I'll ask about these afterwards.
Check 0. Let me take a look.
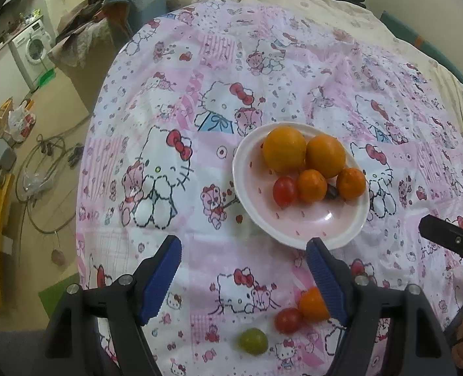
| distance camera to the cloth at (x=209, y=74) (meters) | 0.35 |
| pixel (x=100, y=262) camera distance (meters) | 0.20 |
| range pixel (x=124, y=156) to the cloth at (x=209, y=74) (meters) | 0.23 |
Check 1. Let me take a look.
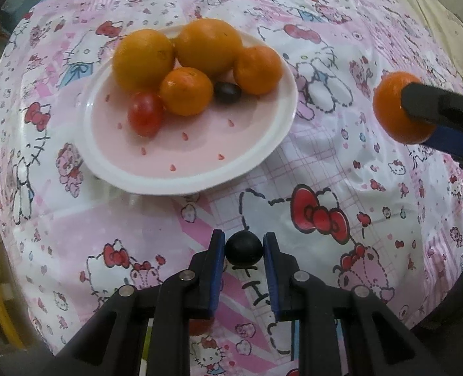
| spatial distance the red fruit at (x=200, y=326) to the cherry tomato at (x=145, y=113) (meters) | 0.16 |
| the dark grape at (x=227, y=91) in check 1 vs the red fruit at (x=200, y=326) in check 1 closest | red fruit |
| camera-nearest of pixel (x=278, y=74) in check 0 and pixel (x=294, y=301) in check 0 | pixel (x=294, y=301) in check 0 |
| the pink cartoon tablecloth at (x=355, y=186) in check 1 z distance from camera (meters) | 0.15 |
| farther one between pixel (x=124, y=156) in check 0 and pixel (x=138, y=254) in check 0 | pixel (x=124, y=156) in check 0 |
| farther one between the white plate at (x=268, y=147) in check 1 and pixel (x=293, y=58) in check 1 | pixel (x=293, y=58) in check 1 |
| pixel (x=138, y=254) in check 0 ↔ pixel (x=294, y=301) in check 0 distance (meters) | 0.18 |
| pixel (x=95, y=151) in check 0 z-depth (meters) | 0.27 |
